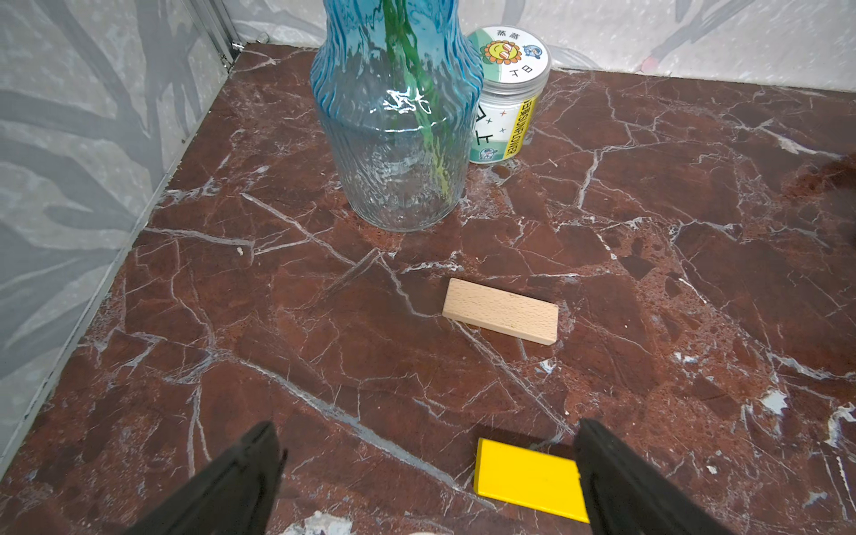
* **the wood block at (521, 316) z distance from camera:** 9 inches
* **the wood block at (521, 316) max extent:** 4 inches
